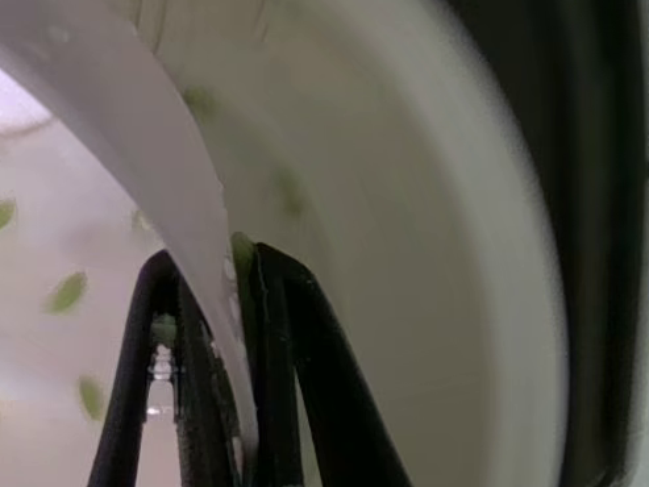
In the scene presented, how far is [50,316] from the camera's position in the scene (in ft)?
0.485

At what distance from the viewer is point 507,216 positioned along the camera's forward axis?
169mm

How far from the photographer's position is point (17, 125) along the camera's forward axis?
0.452ft

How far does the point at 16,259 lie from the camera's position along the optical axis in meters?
0.146
